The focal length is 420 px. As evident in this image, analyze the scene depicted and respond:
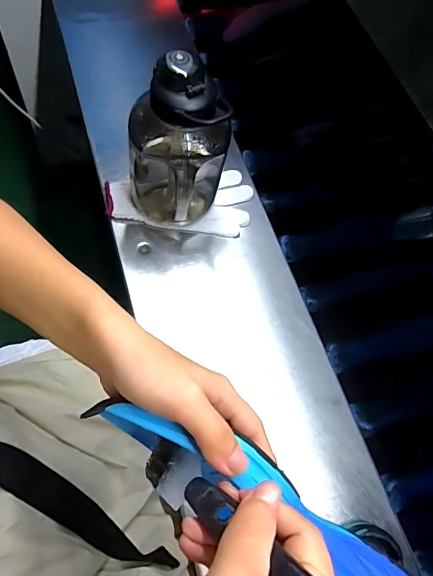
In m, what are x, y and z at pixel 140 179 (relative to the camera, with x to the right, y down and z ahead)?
(-0.111, -0.159, 0.609)

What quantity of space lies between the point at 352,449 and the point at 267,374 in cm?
13.7

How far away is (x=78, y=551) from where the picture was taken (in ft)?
1.253

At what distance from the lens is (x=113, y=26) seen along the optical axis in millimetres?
815

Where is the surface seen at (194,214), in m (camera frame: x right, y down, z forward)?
(-0.033, -0.110, 0.623)

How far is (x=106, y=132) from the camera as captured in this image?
691 millimetres

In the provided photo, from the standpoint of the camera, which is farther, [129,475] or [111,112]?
[111,112]

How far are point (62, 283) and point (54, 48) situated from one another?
40.91 inches

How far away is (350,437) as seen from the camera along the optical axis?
0.524 m

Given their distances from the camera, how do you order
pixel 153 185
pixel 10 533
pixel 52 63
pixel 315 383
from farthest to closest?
pixel 52 63 → pixel 153 185 → pixel 315 383 → pixel 10 533

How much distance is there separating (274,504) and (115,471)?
32.7 cm

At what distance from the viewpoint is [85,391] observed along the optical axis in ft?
1.582

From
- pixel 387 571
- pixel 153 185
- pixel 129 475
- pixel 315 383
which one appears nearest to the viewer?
pixel 387 571

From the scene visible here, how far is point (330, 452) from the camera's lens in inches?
20.13

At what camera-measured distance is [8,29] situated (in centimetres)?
101.8

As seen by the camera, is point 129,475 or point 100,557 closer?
point 100,557

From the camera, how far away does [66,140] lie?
124.8 centimetres

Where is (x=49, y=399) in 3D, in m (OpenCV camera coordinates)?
(-0.185, 0.123, 0.461)

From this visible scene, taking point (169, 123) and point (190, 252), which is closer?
point (169, 123)

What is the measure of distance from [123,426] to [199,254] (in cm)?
35.8

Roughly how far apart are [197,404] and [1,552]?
9.06 inches

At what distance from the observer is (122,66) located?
77.9 centimetres

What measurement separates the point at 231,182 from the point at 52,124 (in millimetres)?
798
